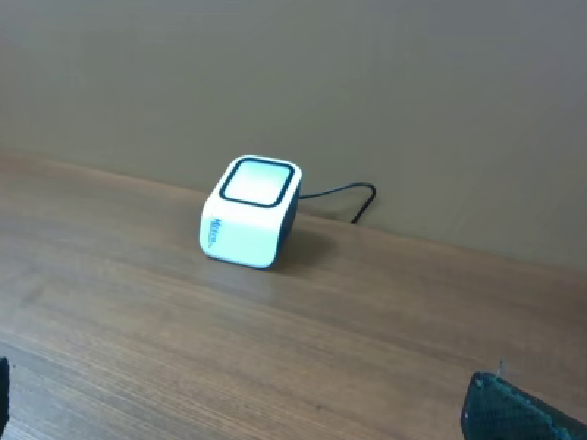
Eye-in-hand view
Of the pair the spot at (502,264) and the spot at (461,314), the one farther out is the spot at (502,264).
The segment joining the spot at (143,392) and the spot at (468,373) has a length of 25.8 cm.
Measured point to point, the spot at (355,79) and the spot at (502,264) are 27.6 cm apart.
Looking at the spot at (289,206) and the spot at (468,373), the one further back is the spot at (289,206).
The spot at (156,275) lies at roughly 47.9 cm from the camera.
Straight-line distance, the spot at (156,275) to the spot at (289,206): 16.0 cm.
